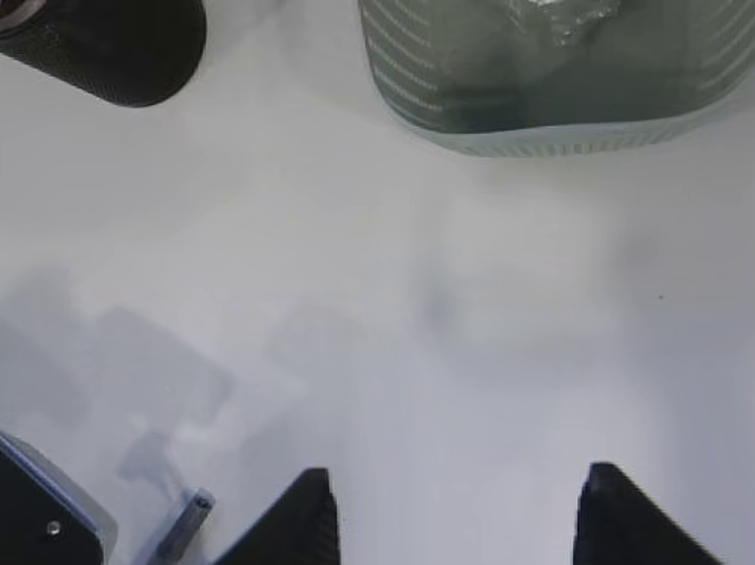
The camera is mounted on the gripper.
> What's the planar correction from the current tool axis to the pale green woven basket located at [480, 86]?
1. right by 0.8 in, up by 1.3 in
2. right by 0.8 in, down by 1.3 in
1
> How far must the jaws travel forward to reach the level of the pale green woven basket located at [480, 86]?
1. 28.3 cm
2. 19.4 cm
1
